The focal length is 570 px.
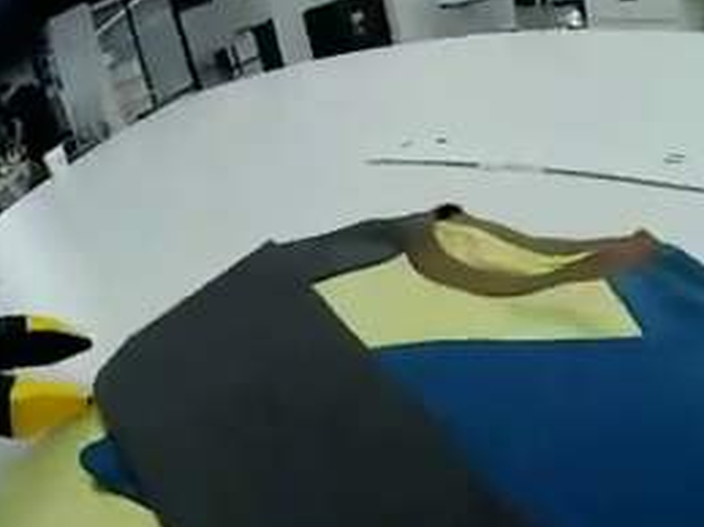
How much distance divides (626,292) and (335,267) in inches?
6.54

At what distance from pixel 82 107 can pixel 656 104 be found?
20.138 ft

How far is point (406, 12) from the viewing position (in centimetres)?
259.8

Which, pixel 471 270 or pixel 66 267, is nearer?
pixel 471 270

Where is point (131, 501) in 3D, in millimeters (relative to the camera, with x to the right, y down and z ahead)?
(-103, 94, 225)

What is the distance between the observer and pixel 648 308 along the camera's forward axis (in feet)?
0.70

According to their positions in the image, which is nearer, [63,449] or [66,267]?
[63,449]

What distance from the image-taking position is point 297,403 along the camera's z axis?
235mm

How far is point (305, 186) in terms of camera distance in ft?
1.65

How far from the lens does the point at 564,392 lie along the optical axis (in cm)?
18.9

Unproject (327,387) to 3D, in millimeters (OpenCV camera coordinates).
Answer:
(-11, 51, 238)

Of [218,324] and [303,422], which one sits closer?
[303,422]

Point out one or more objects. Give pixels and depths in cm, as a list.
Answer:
- garment (458, 422): 19.4 cm

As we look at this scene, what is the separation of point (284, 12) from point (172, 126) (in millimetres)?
2087

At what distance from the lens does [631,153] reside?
364mm

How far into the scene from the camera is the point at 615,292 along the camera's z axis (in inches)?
9.02

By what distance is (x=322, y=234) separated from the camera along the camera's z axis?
0.38 m

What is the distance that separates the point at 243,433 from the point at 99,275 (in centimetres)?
35.4
